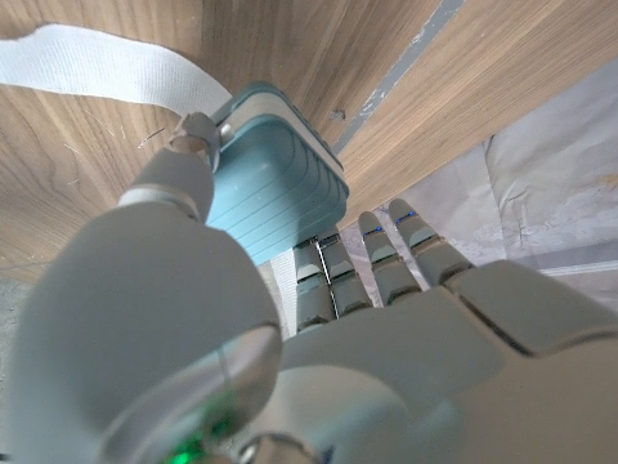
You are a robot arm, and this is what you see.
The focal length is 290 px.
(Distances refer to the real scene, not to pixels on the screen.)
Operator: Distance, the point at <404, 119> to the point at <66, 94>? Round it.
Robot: 12 in.
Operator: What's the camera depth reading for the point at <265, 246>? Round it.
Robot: 6 in.
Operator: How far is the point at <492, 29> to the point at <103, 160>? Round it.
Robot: 14 in.
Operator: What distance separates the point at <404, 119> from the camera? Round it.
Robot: 13 in.
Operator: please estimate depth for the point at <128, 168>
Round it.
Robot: 11 in.
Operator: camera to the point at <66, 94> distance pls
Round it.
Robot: 8 in.
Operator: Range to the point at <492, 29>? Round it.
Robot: 9 in.
